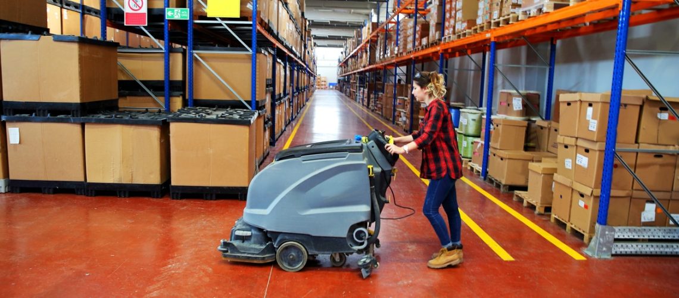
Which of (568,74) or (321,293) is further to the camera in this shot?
(568,74)

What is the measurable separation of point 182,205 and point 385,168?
118 inches

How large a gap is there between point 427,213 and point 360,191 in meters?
0.71

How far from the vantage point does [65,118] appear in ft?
18.6

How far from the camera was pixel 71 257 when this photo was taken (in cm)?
389

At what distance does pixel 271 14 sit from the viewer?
28.1ft

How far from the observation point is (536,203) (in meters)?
5.85

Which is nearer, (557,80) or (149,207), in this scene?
(149,207)

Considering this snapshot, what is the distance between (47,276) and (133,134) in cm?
252

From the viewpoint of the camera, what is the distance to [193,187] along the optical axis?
5789 mm

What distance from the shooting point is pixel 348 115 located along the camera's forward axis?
785 inches

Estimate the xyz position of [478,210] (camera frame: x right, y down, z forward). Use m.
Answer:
(1.79, 0.78, 5.94)

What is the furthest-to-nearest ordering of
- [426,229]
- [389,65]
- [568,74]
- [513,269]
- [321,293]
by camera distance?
[389,65] > [568,74] > [426,229] > [513,269] > [321,293]

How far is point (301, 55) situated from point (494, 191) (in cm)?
1270

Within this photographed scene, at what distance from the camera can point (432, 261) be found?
13.2 feet

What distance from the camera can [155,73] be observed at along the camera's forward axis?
278 inches

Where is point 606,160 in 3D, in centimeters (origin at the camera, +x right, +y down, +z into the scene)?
(245, 11, 426)

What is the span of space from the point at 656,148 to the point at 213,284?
4394mm

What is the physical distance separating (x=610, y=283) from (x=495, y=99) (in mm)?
8015

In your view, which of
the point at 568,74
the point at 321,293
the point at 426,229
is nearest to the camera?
the point at 321,293

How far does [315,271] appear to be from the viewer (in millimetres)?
3836

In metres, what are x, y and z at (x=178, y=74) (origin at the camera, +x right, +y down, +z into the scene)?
(-2.47, -1.15, 7.09)
